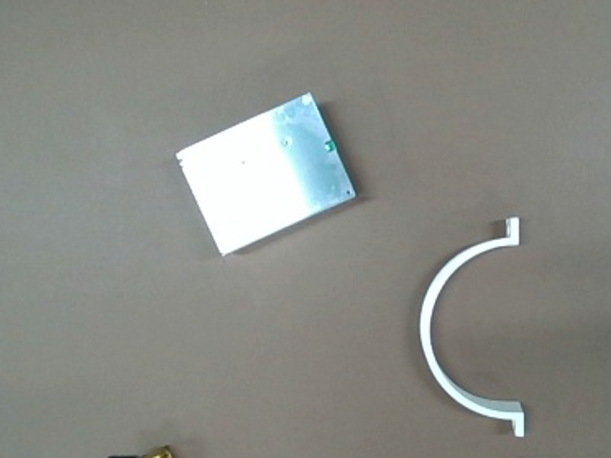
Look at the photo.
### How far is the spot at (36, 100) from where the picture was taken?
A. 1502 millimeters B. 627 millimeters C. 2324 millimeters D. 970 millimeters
B

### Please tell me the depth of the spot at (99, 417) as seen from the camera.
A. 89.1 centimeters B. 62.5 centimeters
B

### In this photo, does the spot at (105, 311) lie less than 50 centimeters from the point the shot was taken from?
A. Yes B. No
B

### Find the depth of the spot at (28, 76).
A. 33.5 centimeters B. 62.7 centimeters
B

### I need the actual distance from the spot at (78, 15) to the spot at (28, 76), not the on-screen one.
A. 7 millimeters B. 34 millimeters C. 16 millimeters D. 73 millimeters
D

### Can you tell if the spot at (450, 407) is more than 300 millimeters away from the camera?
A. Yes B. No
A

